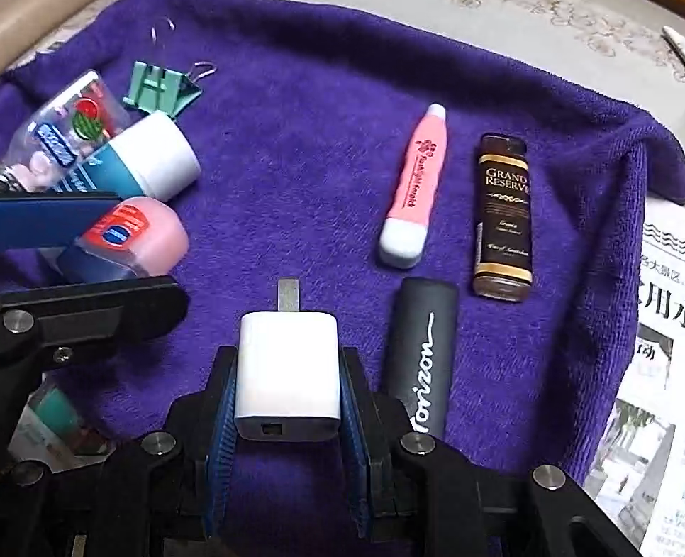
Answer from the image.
How far is the point at [613, 345] away from the point at [258, 343]?
A: 6.3 cm B: 3.9 cm C: 10.2 cm
C
Checking: how far is the point at [351, 180] from the point at [412, 347]?
A: 7.9 cm B: 5.3 cm C: 11.9 cm D: 3.5 cm
A
farther from camera: the point at [258, 343] than the point at [123, 475]?
A: Yes B: No
A
distance from camera to the point at [70, 425]?
A: 4.0 cm B: 7.3 cm C: 13.3 cm D: 2.2 cm
C
Distance, the point at [356, 48] to the point at [123, 475]?
A: 72.6 cm B: 133.6 cm C: 39.5 cm D: 21.5 cm
D
